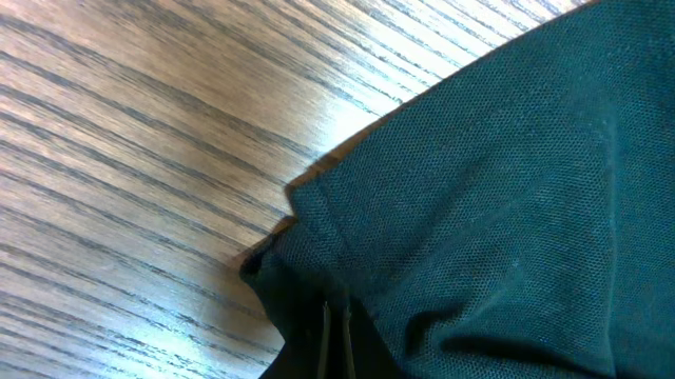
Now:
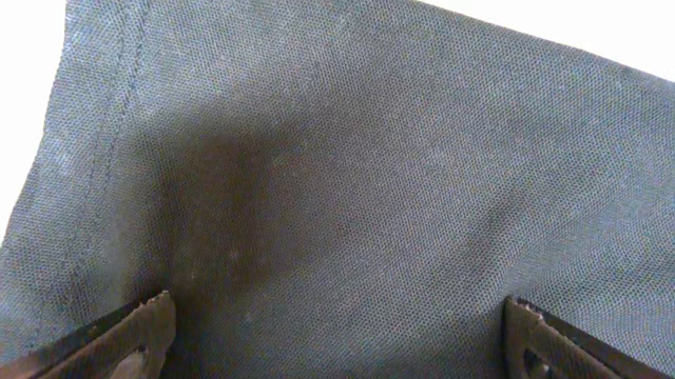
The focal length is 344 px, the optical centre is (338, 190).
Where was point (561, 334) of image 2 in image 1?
on the gripper
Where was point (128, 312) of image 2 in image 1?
on the gripper
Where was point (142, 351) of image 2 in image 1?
on the gripper
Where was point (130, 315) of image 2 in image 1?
on the gripper
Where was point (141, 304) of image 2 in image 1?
on the gripper
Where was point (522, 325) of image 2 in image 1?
on the gripper
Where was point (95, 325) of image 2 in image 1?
on the gripper
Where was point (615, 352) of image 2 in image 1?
on the gripper
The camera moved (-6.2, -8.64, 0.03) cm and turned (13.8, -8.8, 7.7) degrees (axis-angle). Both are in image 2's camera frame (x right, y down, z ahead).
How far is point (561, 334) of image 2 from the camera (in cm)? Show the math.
Match in image 1: it moves with the camera, so can't triangulate
Depth by eye: about 7.2 cm
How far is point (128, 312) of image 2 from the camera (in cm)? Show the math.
Match in image 1: it moves with the camera, so can't triangulate
Depth by eye: about 7.8 cm
